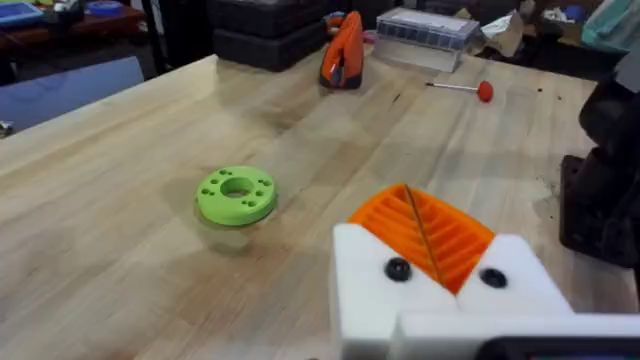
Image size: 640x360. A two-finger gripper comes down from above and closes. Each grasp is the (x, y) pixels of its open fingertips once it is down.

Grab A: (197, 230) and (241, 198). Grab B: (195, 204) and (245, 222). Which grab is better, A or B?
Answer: A

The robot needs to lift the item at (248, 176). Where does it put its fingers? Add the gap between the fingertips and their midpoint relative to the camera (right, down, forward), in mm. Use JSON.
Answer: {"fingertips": [[195, 195], [255, 226]], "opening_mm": 90, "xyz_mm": [-104, 30, 409]}

